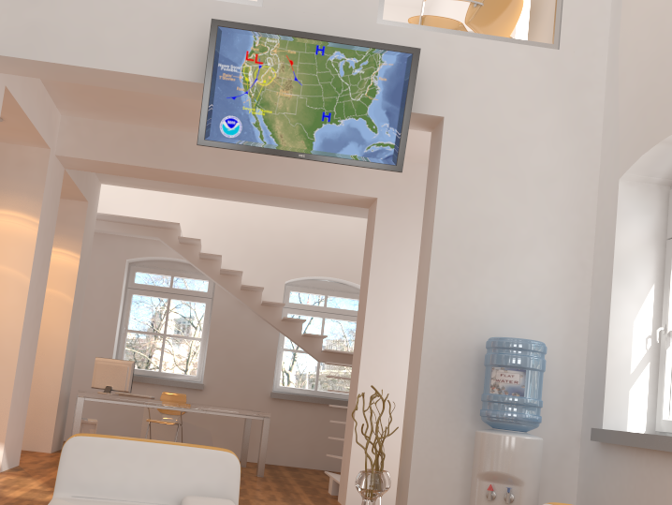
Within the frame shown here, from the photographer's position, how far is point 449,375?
5542 millimetres

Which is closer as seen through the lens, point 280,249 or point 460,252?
point 460,252

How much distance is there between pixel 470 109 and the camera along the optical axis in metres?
5.87

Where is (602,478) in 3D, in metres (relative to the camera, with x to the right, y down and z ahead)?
(1.65, 1.40, 5.22)

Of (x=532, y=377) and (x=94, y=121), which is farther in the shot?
(x=94, y=121)

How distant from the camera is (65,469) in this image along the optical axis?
3.97 metres

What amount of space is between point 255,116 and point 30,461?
4.86 meters

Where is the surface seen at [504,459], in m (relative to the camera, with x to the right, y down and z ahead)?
(1.01, 1.25, 5.05)

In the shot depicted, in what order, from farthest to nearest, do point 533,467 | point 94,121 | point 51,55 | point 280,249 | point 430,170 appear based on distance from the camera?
1. point 280,249
2. point 94,121
3. point 430,170
4. point 51,55
5. point 533,467

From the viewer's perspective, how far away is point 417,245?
8.20 meters

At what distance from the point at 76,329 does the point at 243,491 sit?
3.36m

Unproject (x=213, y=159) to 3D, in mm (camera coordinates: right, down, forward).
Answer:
(-1191, -901, 8066)

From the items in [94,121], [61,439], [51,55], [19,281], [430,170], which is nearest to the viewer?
[51,55]

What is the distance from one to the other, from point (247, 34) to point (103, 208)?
22.7ft

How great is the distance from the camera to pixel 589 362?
564cm

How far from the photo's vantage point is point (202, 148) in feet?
26.5

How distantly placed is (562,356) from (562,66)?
2.03 metres

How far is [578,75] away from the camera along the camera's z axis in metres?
6.02

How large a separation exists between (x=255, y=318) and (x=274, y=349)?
20.3 inches

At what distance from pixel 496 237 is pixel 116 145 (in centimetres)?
401

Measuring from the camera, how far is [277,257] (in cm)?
1199

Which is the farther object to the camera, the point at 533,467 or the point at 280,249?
the point at 280,249

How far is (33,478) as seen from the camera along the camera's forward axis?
704 cm
